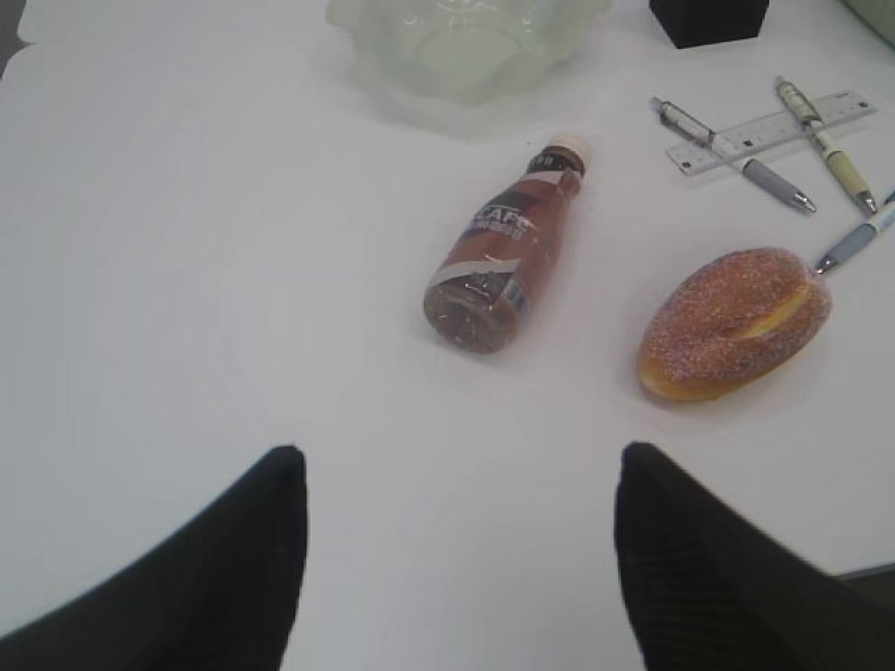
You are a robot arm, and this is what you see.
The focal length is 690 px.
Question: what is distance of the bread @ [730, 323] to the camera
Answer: 0.349 meters.

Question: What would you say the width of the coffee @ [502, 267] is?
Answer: 0.057 meters.

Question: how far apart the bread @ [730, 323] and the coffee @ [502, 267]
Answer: 0.120 meters.

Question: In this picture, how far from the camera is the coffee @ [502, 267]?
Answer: 0.376 meters.

